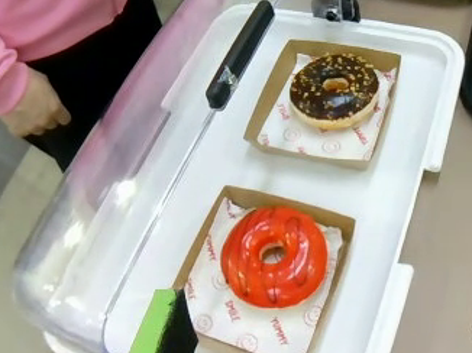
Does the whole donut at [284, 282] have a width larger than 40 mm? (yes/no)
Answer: yes
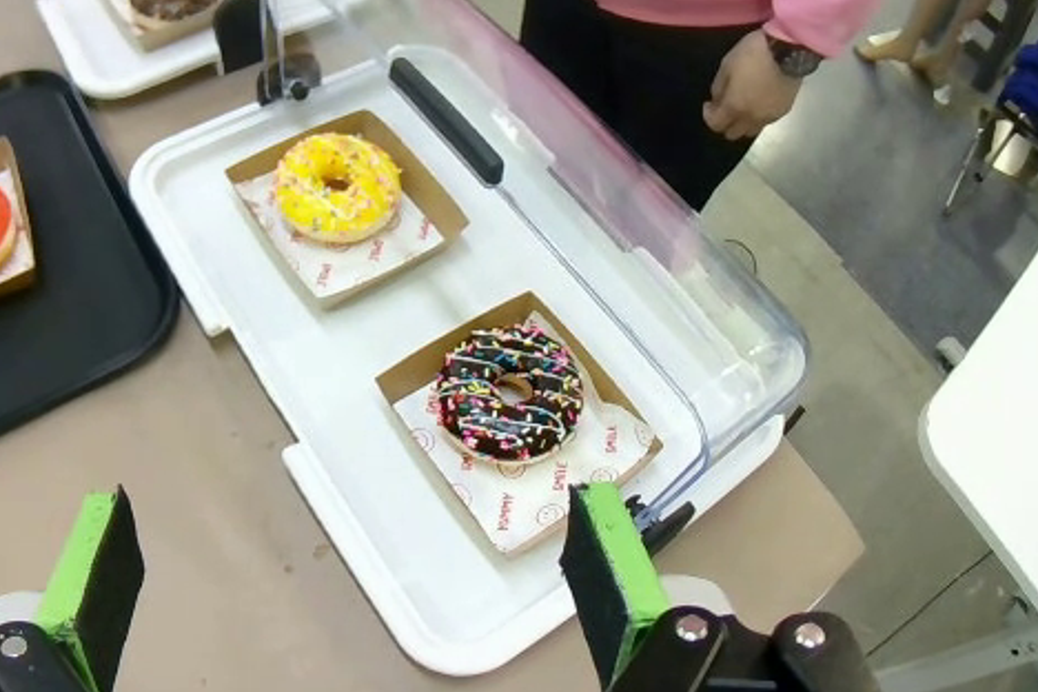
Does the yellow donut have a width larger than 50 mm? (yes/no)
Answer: yes
